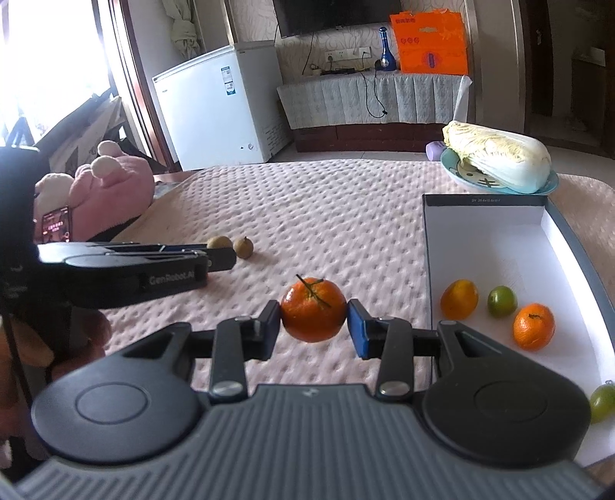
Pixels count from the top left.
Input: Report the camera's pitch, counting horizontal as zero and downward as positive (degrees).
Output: 38
